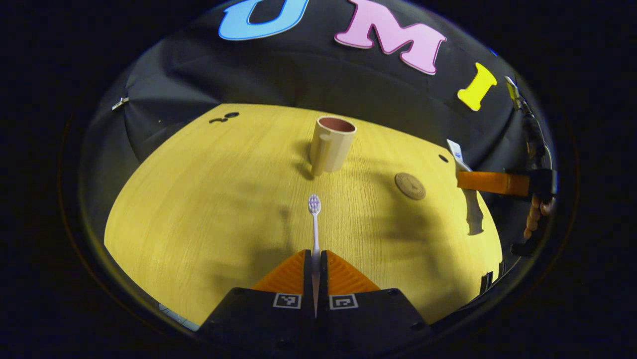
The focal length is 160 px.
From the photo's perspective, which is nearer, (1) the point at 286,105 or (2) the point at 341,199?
(2) the point at 341,199

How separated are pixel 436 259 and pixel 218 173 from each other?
0.451 meters

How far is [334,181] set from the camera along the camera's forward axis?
0.299 metres

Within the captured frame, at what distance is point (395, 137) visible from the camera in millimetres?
506

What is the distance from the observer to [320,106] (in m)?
0.517

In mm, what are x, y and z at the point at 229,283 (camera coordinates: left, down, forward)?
(108, 140, 137)

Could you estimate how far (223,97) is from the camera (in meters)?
0.465

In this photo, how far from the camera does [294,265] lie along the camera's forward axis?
107mm

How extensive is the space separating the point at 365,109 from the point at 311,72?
24.5 centimetres

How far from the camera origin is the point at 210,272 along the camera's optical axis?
0.454 ft

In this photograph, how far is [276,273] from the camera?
0.300ft

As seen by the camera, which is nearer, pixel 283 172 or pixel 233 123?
pixel 283 172

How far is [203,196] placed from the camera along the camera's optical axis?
218mm

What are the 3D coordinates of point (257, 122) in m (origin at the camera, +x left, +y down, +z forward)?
(0.178, -0.205, 0.423)

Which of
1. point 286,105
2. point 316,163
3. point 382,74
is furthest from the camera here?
point 286,105

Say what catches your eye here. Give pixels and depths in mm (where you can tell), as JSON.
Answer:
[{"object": "round brown cork coaster", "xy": [410, 186], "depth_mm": 330}, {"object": "yellow wood-grain desktop", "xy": [199, 199], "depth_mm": 212}, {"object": "slim white toothbrush", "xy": [314, 219]}]

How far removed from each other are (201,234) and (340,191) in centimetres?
24.3

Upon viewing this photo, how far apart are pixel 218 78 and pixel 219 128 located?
265 millimetres
